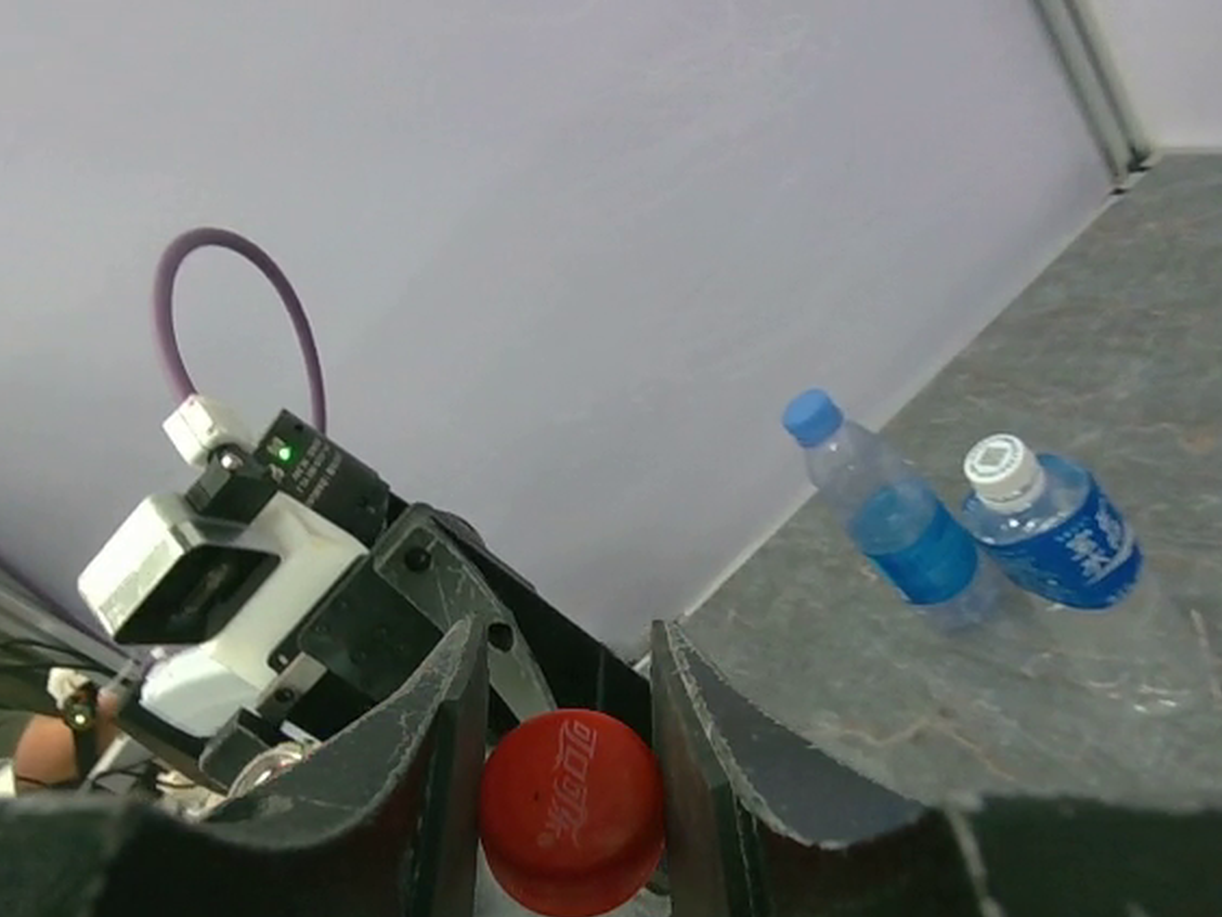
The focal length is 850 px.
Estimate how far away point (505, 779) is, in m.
0.12
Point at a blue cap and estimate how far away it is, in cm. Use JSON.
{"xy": [813, 417], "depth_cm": 51.3}
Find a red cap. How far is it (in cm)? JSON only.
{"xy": [573, 822], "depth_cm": 11.9}
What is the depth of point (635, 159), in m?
0.72
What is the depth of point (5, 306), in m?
0.64
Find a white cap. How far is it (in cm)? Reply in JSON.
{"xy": [1002, 467], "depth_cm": 40.3}
